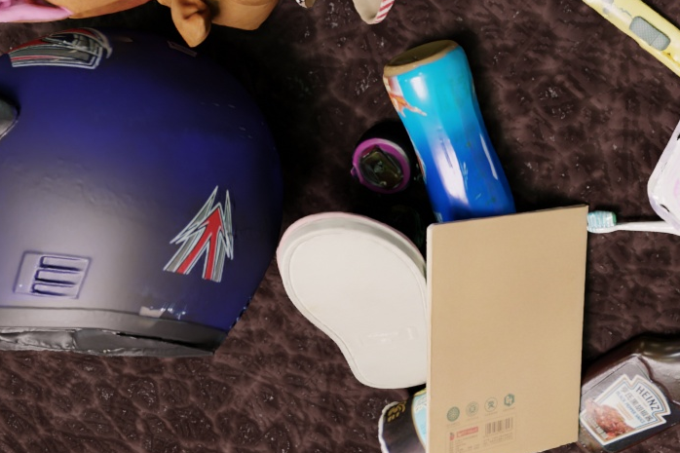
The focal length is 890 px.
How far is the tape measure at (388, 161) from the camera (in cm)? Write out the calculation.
Edge pixels: (384, 119), (383, 194)
Real span ~ 6.1 cm
Span in the image = sqrt((384 - 383)**2 + (194 - 119)**2) = 75 px
Depth = focal length * real span / span in the image = 890 * 6.1 / 75 = 72.4 cm
